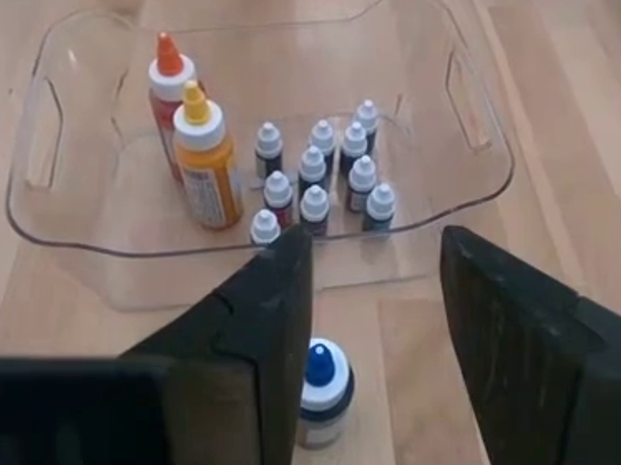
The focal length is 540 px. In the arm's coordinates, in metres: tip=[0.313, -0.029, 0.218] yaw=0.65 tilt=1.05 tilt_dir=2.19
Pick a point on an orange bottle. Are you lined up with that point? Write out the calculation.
Orange bottle: pixel (203, 166)
Going straight down, the gripper lands: below the image
Gap right in the image ≈ -0.074 m
Gap up in the image ≈ 0.148 m
Image right, in the arm's axes = (cos(yaw), sin(yaw)) = (cos(0.65), sin(0.65)) = (0.796, 0.605)
Image up, in the arm's axes = (-sin(yaw), cos(yaw)) = (-0.605, 0.796)
Move = gap right × image right + gap up × image up = -0.074 × (0.796, 0.605) + 0.148 × (-0.605, 0.796) = (-0.148, 0.073) m
Target = tip + move = (0.313, -0.029) + (-0.148, 0.073) = (0.165, 0.044) m
Length of the move = √((-0.148)² + 0.073²) = 0.165 m
Lined up (within 0.02 m)? 0.165 ≥ 0.02, so no
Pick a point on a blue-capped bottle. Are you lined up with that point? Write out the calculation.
Blue-capped bottle: pixel (322, 377)
Going straight down, the gripper lands: below the image
Gap right in the image ≈ -0.005 m
Gap up in the image ≈ 0.025 m
Image right, in the arm's axes = (cos(yaw), sin(yaw)) = (cos(0.65), sin(0.65)) = (0.796, 0.605)
Image up, in the arm's axes = (-sin(yaw), cos(yaw)) = (-0.605, 0.796)
Move = gap right × image right + gap up × image up = -0.005 × (0.796, 0.605) + 0.025 × (-0.605, 0.796) = (-0.019, 0.017) m
Target = tip + move = (0.313, -0.029) + (-0.019, 0.017) = (0.294, -0.012) m
Length of the move = √((-0.019)² + 0.017²) = 0.025 m
Lined up (within 0.02 m)? 0.025 ≥ 0.02, so no
